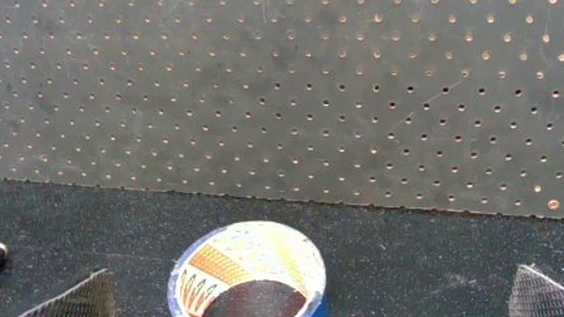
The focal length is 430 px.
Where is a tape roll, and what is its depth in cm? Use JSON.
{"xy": [251, 253], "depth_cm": 27.9}
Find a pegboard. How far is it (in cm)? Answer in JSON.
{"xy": [465, 59], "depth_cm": 30.0}
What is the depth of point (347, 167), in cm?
34.8
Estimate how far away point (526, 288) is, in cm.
9.3
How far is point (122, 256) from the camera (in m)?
0.325
